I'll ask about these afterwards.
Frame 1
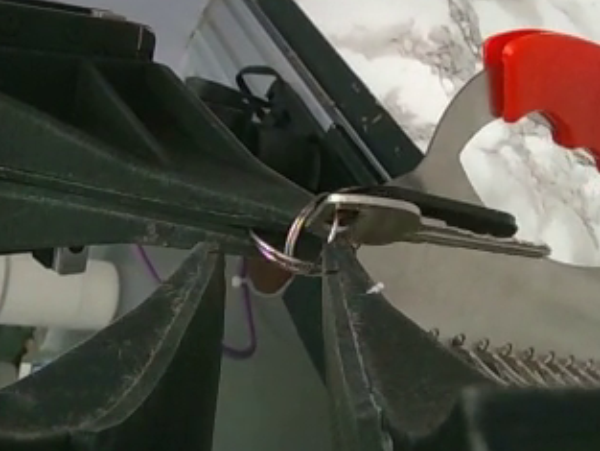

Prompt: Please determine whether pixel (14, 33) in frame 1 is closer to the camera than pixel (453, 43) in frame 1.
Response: yes

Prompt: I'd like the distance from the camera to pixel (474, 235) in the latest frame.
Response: 8.1 inches

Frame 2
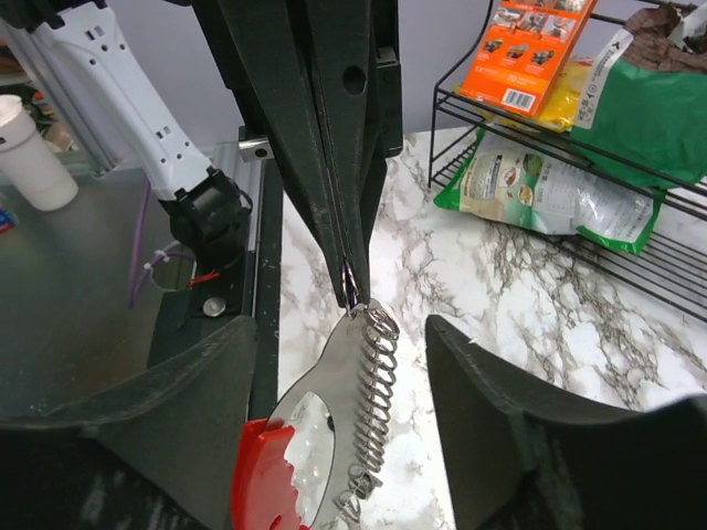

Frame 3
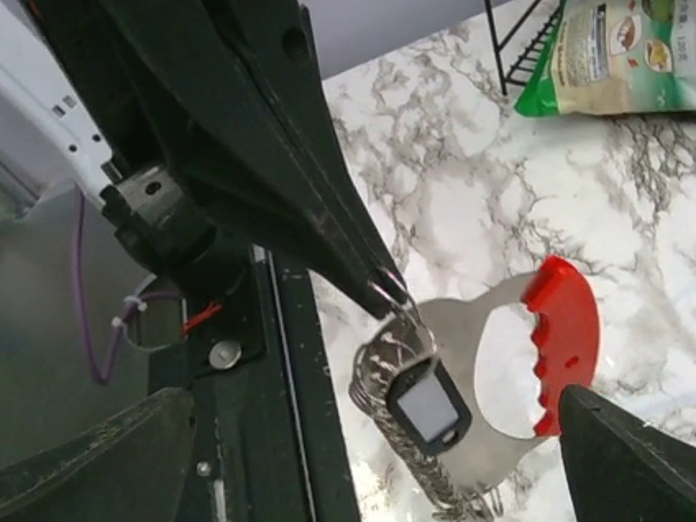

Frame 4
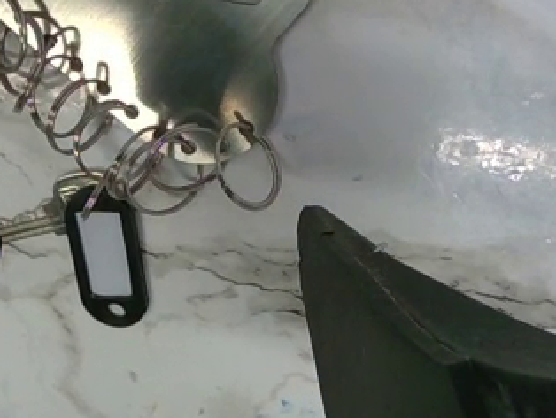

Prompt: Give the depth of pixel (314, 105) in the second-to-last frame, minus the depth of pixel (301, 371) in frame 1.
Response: -14.4 inches

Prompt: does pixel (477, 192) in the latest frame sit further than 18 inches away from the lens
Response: no

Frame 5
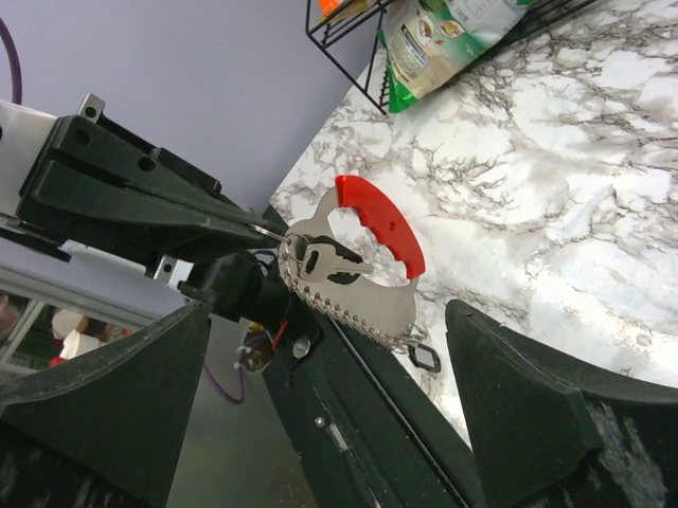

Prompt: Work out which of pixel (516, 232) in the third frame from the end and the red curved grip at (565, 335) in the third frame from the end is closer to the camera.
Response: the red curved grip at (565, 335) in the third frame from the end

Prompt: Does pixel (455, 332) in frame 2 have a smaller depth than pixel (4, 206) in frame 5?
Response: yes

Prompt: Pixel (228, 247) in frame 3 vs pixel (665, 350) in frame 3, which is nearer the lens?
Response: pixel (665, 350) in frame 3

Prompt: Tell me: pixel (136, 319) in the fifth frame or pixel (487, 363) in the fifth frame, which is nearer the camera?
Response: pixel (487, 363) in the fifth frame

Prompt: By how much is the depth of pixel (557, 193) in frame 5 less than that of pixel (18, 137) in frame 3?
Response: 15.9 inches

